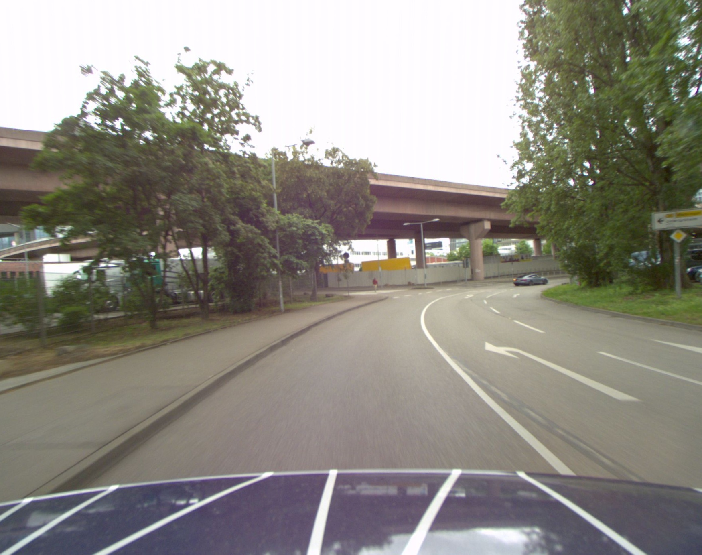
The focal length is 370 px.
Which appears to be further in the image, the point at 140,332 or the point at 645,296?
the point at 645,296

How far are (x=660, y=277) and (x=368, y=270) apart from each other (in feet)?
145

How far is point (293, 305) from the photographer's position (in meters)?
23.7

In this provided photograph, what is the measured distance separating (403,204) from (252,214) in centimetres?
3923

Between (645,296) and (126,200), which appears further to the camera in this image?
(645,296)

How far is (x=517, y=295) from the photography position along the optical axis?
2790cm

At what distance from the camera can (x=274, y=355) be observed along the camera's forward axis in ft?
28.0

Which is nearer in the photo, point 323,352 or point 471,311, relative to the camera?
point 323,352

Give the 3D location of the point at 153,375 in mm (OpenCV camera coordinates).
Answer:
(-3572, 1753, 6369)

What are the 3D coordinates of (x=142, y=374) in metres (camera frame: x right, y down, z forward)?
(-3.79, 1.75, 6.37)

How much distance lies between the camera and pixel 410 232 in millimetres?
75701

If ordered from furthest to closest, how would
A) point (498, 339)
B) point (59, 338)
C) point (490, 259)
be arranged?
point (490, 259) → point (59, 338) → point (498, 339)

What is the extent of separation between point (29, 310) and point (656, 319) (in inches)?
795

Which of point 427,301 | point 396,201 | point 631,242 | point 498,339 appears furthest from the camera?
point 396,201

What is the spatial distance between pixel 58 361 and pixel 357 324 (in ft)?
29.5

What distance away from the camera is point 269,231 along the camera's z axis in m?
14.9

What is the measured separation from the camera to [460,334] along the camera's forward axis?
35.9 feet

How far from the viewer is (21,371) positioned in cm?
731

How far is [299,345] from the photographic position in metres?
9.94

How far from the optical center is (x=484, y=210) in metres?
60.8

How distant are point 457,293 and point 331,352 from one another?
84.4 ft

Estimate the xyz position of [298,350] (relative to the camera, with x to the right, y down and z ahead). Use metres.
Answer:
(-1.35, 1.85, 9.11)

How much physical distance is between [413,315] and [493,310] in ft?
14.4
